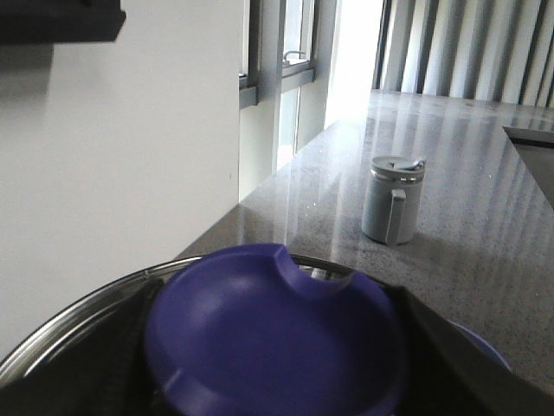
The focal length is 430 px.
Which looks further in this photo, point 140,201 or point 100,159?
point 140,201

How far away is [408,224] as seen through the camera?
26.53 inches

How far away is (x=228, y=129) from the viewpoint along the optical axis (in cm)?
69.6

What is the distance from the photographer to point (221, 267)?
101 mm

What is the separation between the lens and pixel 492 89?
2165 millimetres

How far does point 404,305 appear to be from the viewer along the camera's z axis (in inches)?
3.61

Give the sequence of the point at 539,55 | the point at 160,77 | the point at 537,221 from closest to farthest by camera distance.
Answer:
1. the point at 160,77
2. the point at 537,221
3. the point at 539,55

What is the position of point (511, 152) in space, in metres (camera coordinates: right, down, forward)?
(0.675, -0.108, 1.244)

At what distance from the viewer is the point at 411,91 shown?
7.452ft

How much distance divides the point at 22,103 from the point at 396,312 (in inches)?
13.46

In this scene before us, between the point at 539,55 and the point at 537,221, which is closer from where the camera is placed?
the point at 537,221

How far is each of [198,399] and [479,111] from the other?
2.015 m

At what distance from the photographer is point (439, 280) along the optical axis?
1.971 ft

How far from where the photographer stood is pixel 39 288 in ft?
1.257

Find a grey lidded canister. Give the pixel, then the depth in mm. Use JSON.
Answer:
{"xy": [394, 199], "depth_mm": 641}

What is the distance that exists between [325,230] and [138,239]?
319 mm

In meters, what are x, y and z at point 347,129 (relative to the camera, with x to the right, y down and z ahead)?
(0.228, -0.198, 1.389)

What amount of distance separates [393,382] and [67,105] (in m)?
0.375
